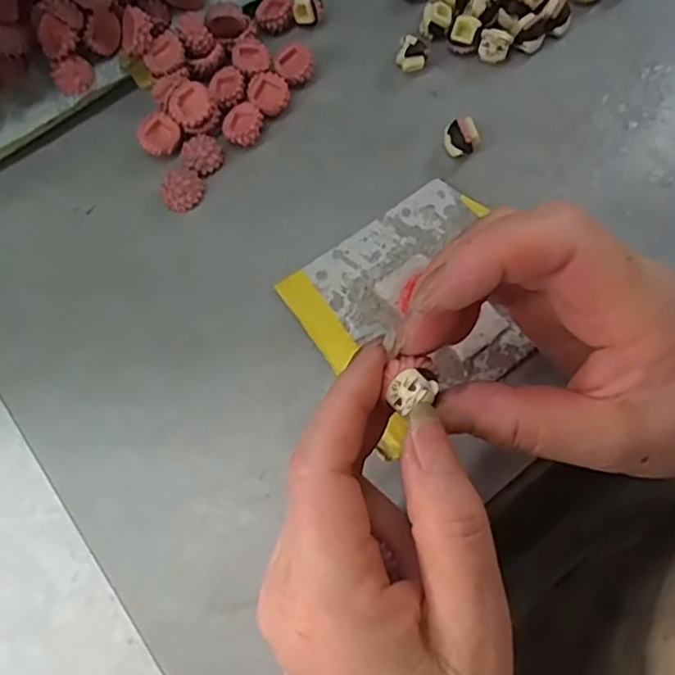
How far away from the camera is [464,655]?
162 millimetres

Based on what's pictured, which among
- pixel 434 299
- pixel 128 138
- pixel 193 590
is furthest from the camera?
pixel 128 138

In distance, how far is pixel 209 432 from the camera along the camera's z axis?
247mm

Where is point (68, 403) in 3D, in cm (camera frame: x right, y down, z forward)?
(-11.4, 2.8, 25.4)

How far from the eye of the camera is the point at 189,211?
28.3cm

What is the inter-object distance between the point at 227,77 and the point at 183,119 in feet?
0.117

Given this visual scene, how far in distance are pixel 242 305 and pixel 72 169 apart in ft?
0.387

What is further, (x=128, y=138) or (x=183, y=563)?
(x=128, y=138)

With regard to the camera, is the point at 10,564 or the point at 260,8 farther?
the point at 260,8

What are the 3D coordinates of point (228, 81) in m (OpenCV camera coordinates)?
(-0.054, -0.127, 0.298)

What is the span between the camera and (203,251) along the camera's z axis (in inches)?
10.80

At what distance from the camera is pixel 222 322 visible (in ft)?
0.853

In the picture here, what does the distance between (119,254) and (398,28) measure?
0.184m

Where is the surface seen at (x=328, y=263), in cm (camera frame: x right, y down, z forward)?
(-0.4, -3.3, 26.7)

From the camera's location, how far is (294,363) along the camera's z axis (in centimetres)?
25.4

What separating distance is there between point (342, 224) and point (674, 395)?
15.5cm

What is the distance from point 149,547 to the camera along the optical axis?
0.233m

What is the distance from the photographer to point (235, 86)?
11.61 inches

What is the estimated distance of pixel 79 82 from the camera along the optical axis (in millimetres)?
286

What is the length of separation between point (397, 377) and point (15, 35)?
0.828 feet

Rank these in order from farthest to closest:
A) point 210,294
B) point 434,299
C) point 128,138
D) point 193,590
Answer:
point 128,138
point 210,294
point 193,590
point 434,299

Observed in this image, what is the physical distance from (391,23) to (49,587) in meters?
0.307

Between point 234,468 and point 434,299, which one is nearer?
point 434,299
